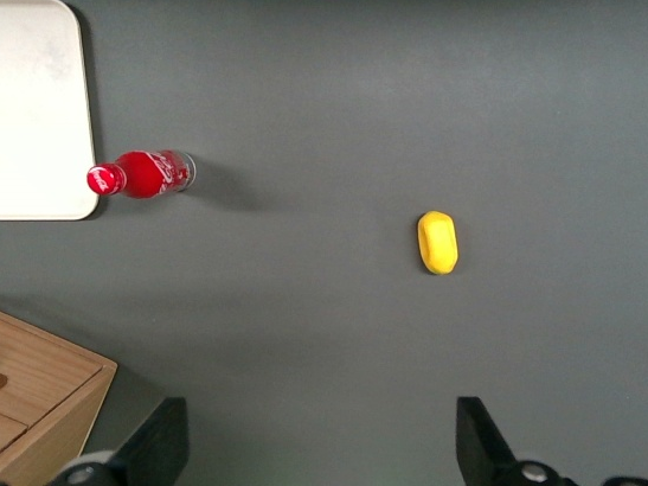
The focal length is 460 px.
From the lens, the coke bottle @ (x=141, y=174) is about four hundred sixty-four millimetres away.
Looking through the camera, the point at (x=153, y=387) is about six hundred sixty millimetres away.
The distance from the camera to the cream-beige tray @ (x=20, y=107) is five hundred ninety millimetres.
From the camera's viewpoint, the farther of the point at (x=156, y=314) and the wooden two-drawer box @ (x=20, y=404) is the point at (x=156, y=314).
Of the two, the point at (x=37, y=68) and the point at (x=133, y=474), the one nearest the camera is the point at (x=133, y=474).
